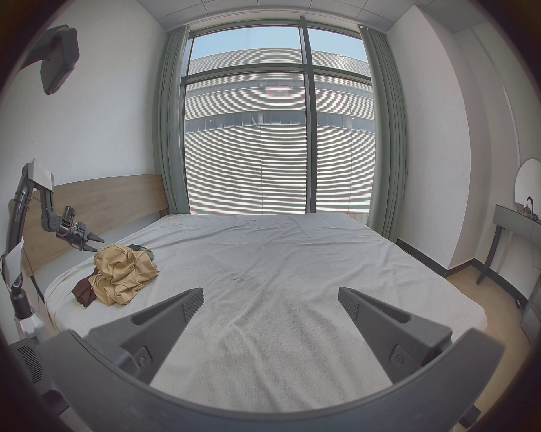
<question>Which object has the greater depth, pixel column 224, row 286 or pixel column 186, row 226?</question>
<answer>Out of pixel column 224, row 286 and pixel column 186, row 226, the one further from the camera is pixel column 186, row 226.</answer>
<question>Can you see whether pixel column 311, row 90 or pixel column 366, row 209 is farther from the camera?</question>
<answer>Between pixel column 311, row 90 and pixel column 366, row 209, the greater distance from the camera belongs to pixel column 366, row 209.</answer>
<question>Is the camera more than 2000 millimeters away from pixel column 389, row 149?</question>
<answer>no</answer>
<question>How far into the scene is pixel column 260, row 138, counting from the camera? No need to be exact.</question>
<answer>Pixel column 260, row 138 lies at roughly 1446 millimeters from the camera.</answer>
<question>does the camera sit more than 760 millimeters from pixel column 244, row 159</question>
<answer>yes</answer>
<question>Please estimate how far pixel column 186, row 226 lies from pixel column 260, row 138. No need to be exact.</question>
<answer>A straight line from pixel column 186, row 226 to pixel column 260, row 138 would be 1133 millimeters long.</answer>
